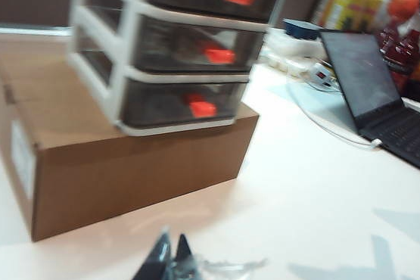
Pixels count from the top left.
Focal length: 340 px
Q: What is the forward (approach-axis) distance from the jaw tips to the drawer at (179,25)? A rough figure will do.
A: 8 in.
